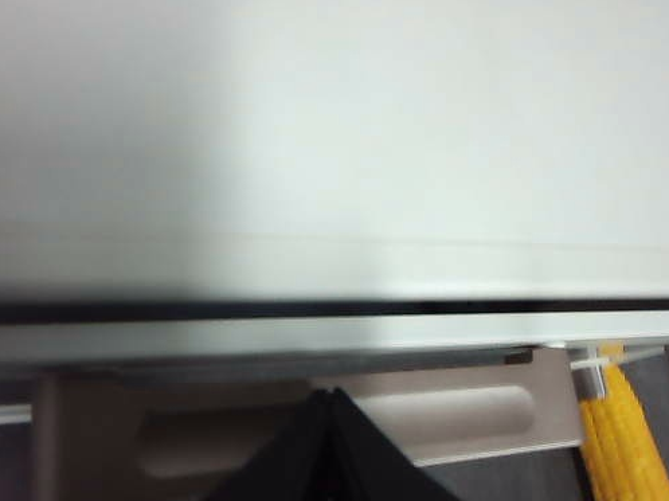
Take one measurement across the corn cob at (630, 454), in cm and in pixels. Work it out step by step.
Physical size ≈ 4.3 cm
Opposite edges: (587, 469), (656, 446)
Apparent size = √((656 − 587)² + (469 − 446)²) = 73 px
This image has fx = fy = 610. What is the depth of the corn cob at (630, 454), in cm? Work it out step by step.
Depth = focal length × physical size / apparent size = 610 × 4.3 / 73 = 35.9 cm
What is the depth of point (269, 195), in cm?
13.0
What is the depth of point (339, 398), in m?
0.12
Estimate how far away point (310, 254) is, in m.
0.13
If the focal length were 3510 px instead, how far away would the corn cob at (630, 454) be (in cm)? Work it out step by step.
Depth = focal length × physical size / apparent size = 3510 × 4.3 / 73 = 206.8 cm
